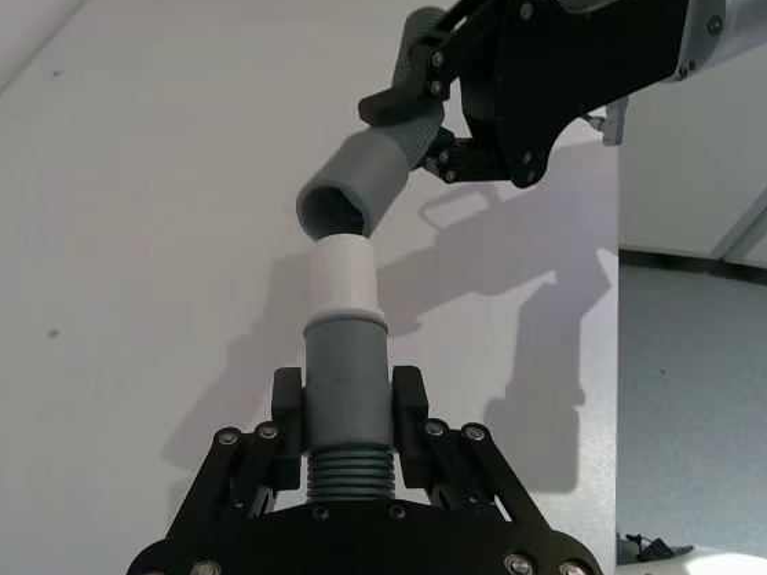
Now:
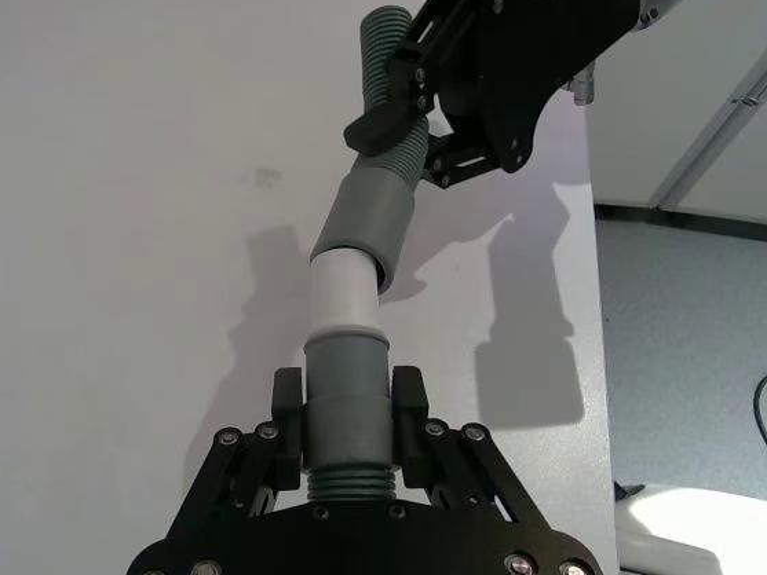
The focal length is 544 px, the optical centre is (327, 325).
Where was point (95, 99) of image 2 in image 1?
[166, 135]
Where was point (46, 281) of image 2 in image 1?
[108, 291]
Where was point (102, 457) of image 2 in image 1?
[141, 450]
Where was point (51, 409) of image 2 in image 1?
[101, 404]
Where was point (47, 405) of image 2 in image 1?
[98, 400]
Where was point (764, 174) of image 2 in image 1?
out of view
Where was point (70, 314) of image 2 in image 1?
[126, 321]
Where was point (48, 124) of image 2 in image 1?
[124, 155]
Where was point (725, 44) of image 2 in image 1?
out of view
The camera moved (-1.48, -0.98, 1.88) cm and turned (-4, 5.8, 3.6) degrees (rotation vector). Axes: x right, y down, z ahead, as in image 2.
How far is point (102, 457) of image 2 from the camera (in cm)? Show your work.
Match in image 1: (141, 450)
Lens distortion: small
Corrected for the turn = (141, 450) rotated by (4, -5.8, -3.6) degrees = (88, 428)
Shift in y = 428 - 457 = -29 px
Pixels from centre = 428 - 325 = 103 px
Depth = (focal length · move down - pixels from centre · move ahead) / shift = (544 · (-0.98) - 103 · 1.88) / (-29) = (-533.12 - 193.64) / (-29) = -726.76 / (-29) = 25.1 cm
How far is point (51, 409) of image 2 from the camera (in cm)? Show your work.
Match in image 1: (101, 404)
Lens distortion: small
Corrected for the turn = (101, 404) rotated by (4, -5.8, -3.6) degrees = (40, 385)
Shift in y = 385 - 409 = -24 px
Pixels from centre = 385 - 325 = 60 px
Depth = (focal length · move down - pixels from centre · move ahead) / shift = (544 · (-0.98) - 60 · 1.88) / (-24) = (-533.12 - 112.8) / (-24) = -645.92 / (-24) = 26.9 cm
